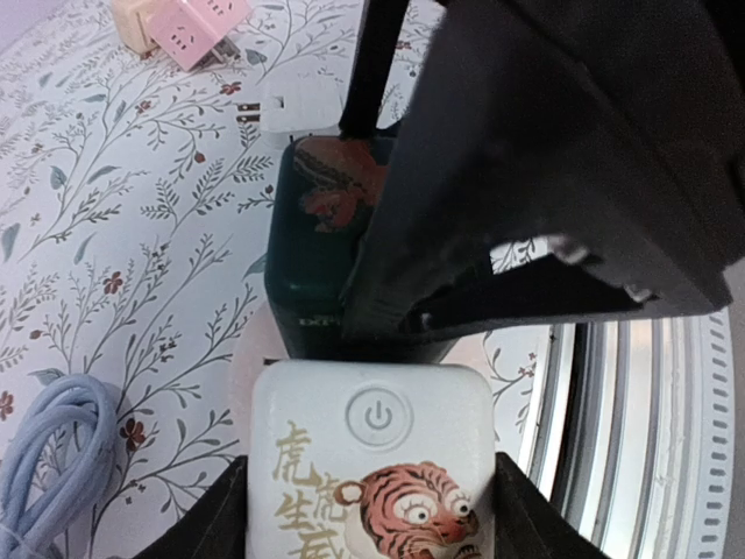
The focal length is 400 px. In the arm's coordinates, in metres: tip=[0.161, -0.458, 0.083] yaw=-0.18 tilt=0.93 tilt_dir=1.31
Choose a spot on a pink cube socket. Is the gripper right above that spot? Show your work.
Pink cube socket: at (187, 28)
Where the gripper would land: (370, 479)
Error right in the image: about -0.140 m
Error up in the image: about 0.291 m
Image right, in the arm's axes = (cos(yaw), sin(yaw)) = (cos(-0.18), sin(-0.18)) = (0.984, -0.179)
Image up, in the arm's axes = (-sin(yaw), cos(yaw)) = (0.179, 0.984)
Move = error right * image right + error up * image up = -0.140 * (0.984, -0.179) + 0.291 * (0.179, 0.984) = (-0.086, 0.311) m
Goal = tip + move = (0.161, -0.458) + (-0.086, 0.311) = (0.075, -0.147) m
Length of the move = sqrt((-0.086)^2 + 0.311^2) = 0.323 m
Lined up (within 0.02 m)? 0.323 >= 0.02, so no
